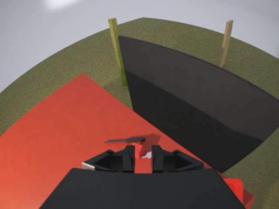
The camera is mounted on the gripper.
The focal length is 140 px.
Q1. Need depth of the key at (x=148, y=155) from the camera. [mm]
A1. around 441 millimeters

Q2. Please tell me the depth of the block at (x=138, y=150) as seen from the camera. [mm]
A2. around 416 millimeters

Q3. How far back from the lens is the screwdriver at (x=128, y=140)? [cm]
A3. around 47.5 centimeters

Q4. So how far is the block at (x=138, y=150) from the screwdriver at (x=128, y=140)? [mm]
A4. around 70 millimeters

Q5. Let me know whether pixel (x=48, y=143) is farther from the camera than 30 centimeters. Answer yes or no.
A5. yes

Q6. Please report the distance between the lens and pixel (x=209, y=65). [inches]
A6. around 21.7 inches

